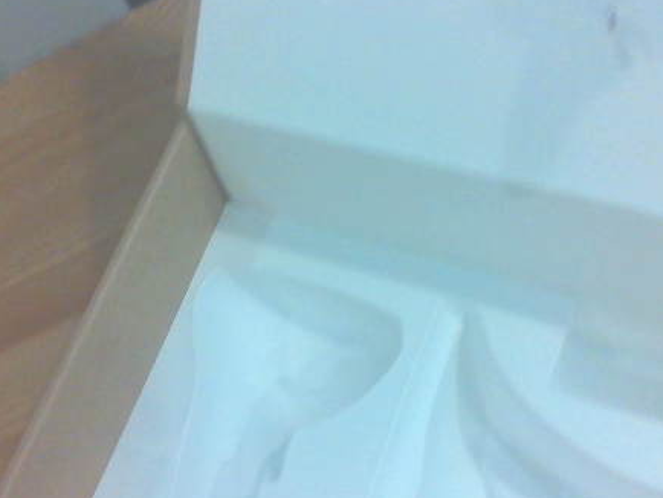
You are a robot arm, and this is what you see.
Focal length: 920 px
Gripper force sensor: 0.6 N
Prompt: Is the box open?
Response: Yes, the box is open.

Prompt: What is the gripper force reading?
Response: The gripper force reads 0.6 N.

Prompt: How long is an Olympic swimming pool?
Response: 50 metres

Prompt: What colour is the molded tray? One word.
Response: White

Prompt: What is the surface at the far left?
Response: A wooden surface

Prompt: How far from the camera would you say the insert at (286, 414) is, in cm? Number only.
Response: 42

